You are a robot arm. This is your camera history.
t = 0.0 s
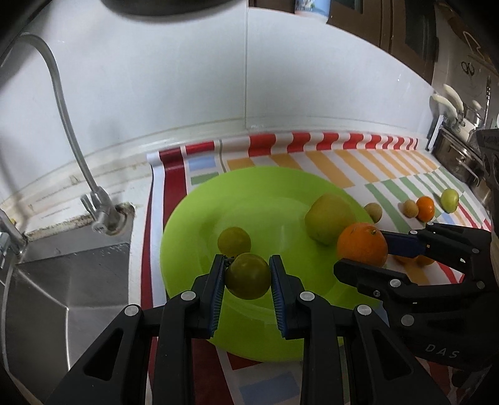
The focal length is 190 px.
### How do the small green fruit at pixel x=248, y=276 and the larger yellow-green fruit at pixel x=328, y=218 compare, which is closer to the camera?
The small green fruit

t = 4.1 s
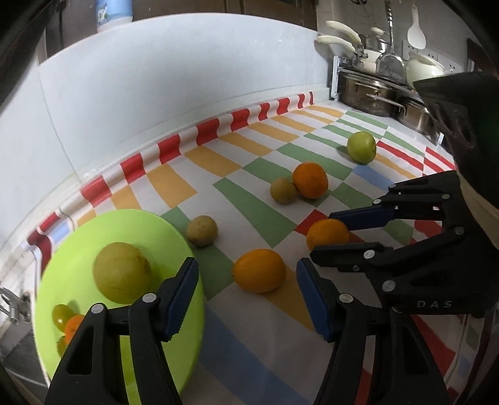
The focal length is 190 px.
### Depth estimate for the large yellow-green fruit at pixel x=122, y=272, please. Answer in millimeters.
Around 109 millimetres

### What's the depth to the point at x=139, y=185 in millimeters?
Around 250 millimetres

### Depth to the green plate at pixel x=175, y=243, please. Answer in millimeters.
Around 154 millimetres

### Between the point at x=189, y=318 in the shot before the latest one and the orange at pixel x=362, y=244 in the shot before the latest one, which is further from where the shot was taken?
The orange at pixel x=362, y=244 in the shot before the latest one

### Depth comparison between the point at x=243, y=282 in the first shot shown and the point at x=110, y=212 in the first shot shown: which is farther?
The point at x=110, y=212 in the first shot shown

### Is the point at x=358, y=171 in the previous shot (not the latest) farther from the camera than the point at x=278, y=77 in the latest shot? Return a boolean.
False

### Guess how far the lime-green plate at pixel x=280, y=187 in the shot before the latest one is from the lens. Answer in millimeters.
Around 235 millimetres

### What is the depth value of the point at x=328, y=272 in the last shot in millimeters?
Around 144 millimetres

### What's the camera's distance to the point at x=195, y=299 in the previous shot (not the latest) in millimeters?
Around 75 millimetres

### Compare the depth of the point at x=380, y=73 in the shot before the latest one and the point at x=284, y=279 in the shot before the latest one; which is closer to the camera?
The point at x=284, y=279 in the shot before the latest one

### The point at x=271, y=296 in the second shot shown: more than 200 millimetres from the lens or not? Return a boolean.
False

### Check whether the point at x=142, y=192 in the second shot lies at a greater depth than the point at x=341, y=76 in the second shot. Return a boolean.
False

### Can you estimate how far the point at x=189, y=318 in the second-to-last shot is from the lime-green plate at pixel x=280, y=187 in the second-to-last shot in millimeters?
Around 195 millimetres

